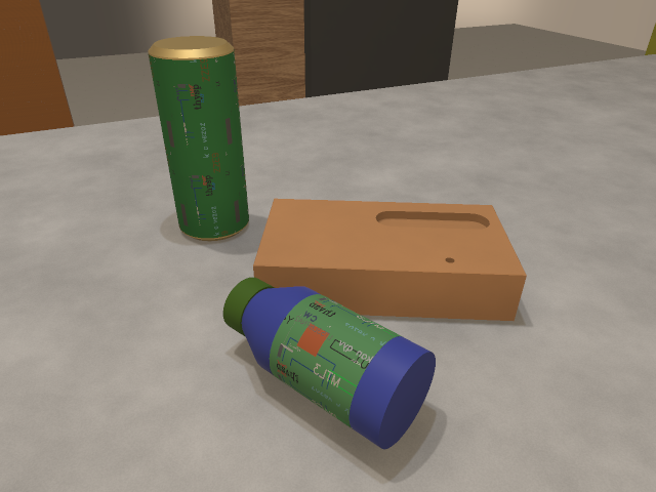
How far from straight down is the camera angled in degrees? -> 57 deg
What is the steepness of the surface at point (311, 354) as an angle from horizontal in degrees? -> 49 deg
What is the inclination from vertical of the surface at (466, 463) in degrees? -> 90 deg
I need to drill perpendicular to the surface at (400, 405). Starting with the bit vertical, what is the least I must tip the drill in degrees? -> 90 deg
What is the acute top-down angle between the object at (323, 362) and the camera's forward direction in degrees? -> 51 deg
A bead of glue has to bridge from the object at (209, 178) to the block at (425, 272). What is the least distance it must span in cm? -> 2.6cm
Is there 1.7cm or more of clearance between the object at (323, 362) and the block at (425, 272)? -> no
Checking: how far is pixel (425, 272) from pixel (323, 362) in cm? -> 9.3cm
